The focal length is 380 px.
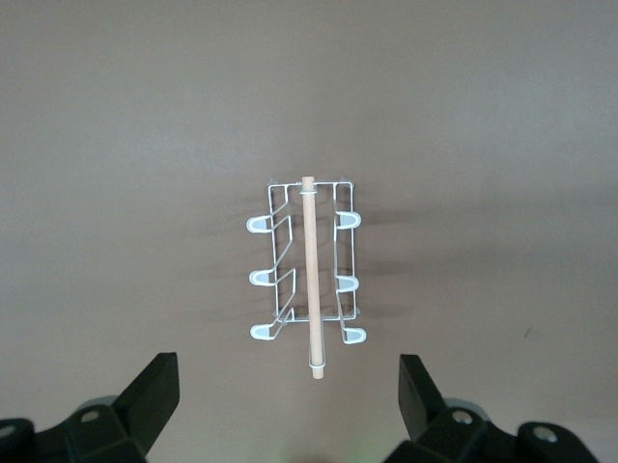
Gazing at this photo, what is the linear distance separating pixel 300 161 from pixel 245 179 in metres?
0.093

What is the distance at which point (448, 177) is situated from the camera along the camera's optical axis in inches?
23.46

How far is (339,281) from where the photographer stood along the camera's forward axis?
463 mm

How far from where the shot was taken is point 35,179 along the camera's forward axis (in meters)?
0.606

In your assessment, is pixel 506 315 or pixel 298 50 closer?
pixel 298 50

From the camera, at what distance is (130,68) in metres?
0.576

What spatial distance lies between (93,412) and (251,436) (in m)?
0.651

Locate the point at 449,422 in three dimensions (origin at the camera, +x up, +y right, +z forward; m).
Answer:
(-0.053, 0.039, 0.105)

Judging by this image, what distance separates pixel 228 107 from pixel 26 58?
1.049 feet

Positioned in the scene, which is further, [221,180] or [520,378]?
[520,378]

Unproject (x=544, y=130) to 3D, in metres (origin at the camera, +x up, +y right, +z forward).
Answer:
(0.165, 0.364, 0.582)

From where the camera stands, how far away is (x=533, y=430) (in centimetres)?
9.8

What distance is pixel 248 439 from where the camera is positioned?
67.9 cm

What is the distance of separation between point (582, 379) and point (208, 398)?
66.3 cm

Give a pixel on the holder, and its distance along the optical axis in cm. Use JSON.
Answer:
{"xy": [307, 265], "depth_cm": 44.1}

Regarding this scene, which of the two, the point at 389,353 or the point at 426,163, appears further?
the point at 389,353

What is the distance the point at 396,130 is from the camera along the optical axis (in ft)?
1.921

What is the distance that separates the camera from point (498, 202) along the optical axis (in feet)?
1.973
